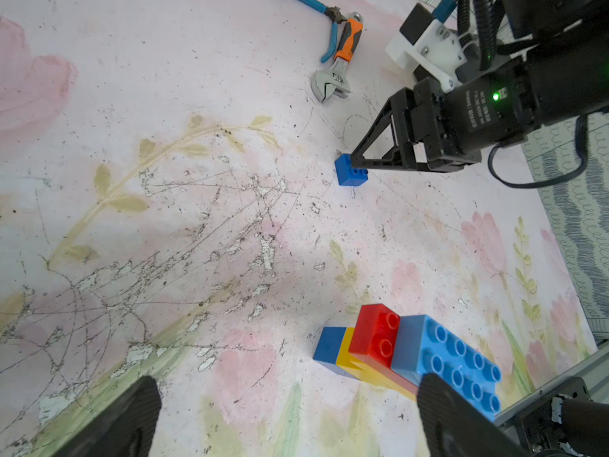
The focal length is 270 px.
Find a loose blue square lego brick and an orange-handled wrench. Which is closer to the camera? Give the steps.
Loose blue square lego brick: pixel (349, 172), depth ≈ 32.5 cm
Orange-handled wrench: pixel (343, 50), depth ≈ 39.1 cm
Comparison: 32.5 < 39.1
Closer to the camera: loose blue square lego brick
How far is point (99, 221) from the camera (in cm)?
21.7
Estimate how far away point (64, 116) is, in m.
0.226
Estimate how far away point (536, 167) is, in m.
0.652
